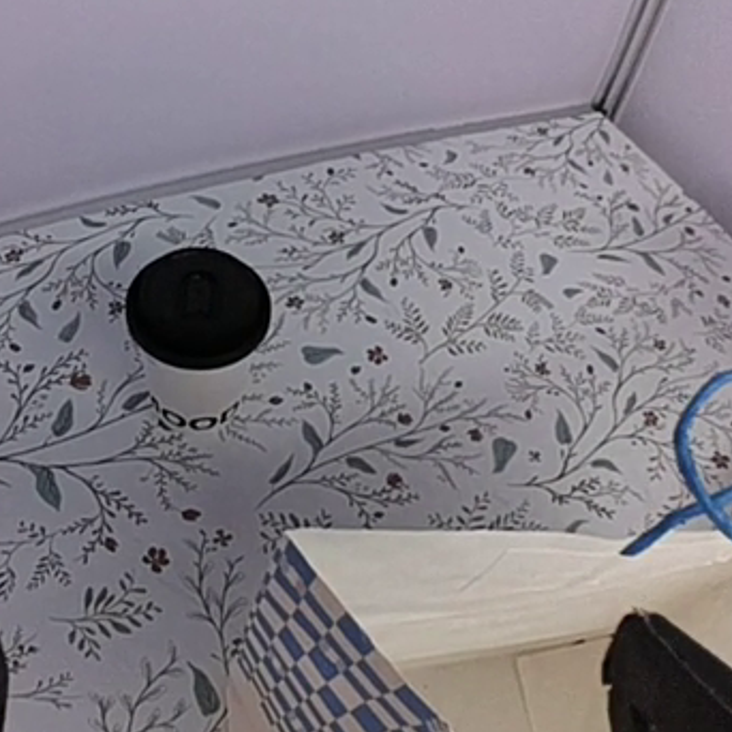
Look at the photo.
The approach-axis offset between the TCP and the black lid is 32.2 centimeters.
Compared with the jaws, the black lid is off to the left.
